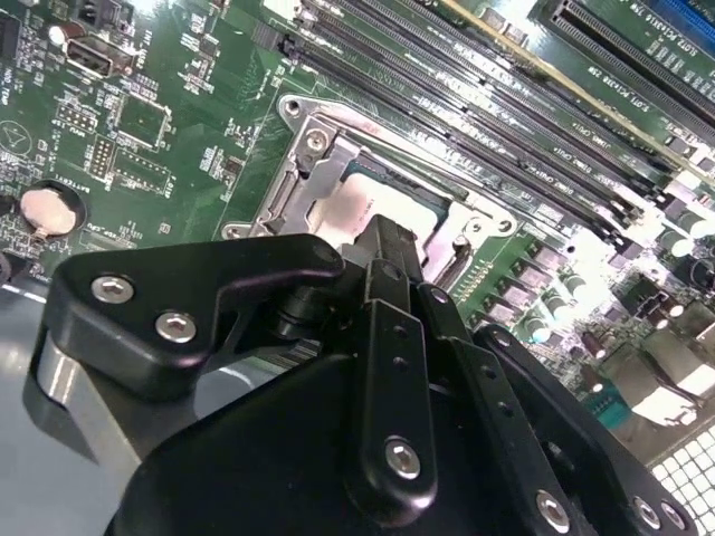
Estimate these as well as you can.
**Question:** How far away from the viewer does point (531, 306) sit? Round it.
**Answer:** 20 cm.

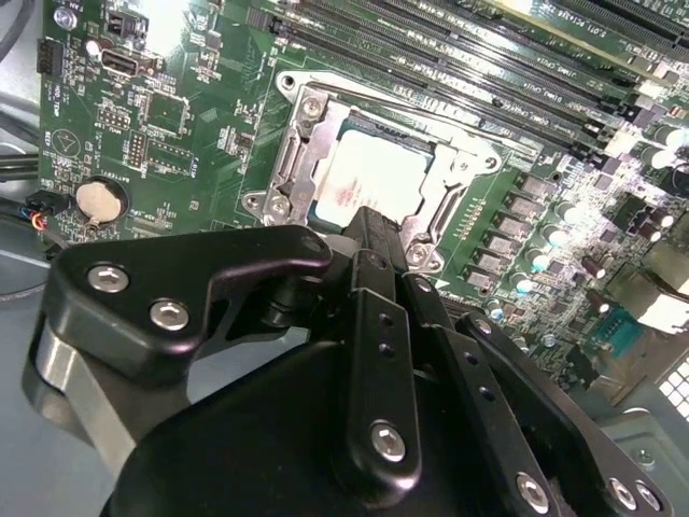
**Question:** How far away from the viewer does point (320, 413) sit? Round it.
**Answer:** 7 cm.

